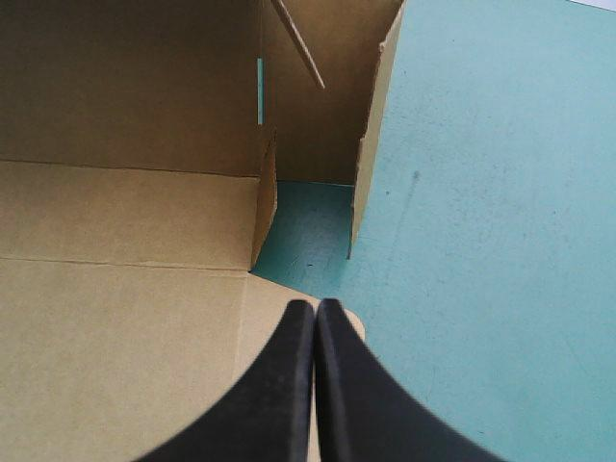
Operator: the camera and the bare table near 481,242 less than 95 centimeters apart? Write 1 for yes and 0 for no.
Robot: 1
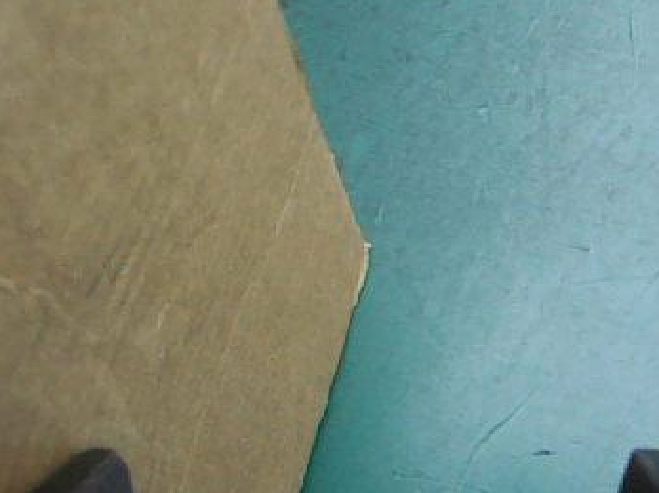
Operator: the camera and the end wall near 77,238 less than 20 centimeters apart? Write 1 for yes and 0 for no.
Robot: 1
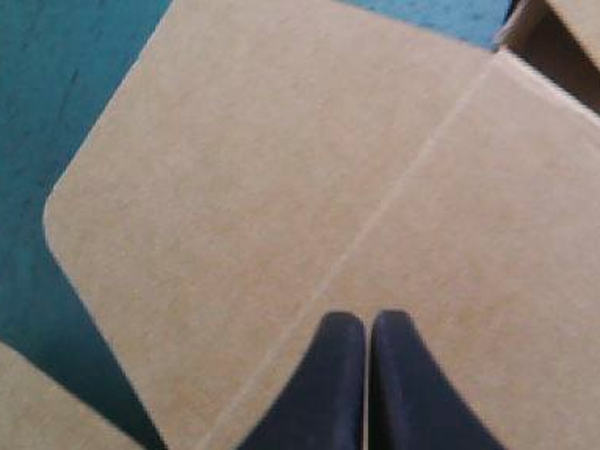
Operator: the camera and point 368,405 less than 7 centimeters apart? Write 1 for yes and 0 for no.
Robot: 0
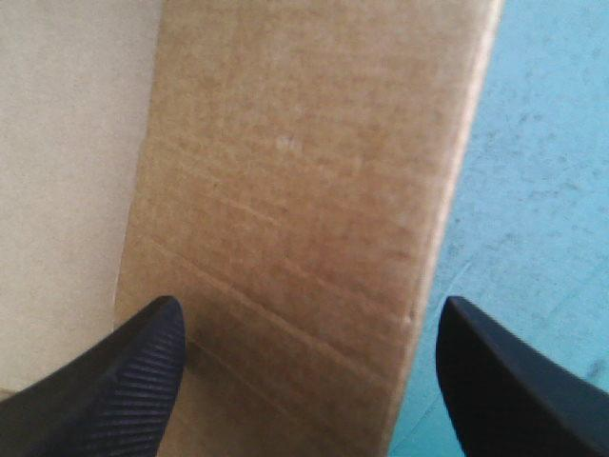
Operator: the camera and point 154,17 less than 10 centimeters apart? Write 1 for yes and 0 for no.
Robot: 0
